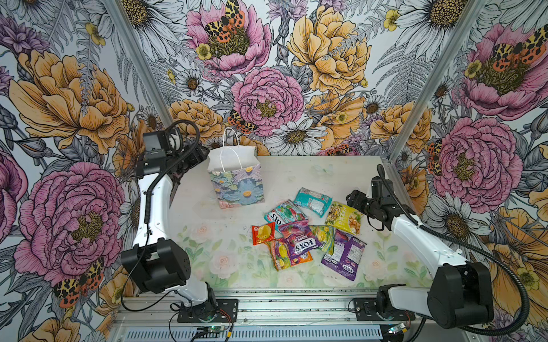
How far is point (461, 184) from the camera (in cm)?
80.7
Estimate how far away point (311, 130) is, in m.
1.137
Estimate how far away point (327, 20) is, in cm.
77.8
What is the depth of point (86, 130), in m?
0.630
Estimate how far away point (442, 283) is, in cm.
42.3
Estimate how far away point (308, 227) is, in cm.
92.6
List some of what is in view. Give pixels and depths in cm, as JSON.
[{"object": "small red lemon sachet", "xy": [263, 233], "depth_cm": 93.2}]
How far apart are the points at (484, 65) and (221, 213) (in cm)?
113.2
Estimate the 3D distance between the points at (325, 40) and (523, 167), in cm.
74.1
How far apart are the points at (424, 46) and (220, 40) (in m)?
0.784
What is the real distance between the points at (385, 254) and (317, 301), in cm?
34.0
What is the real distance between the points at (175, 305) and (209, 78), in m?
0.886
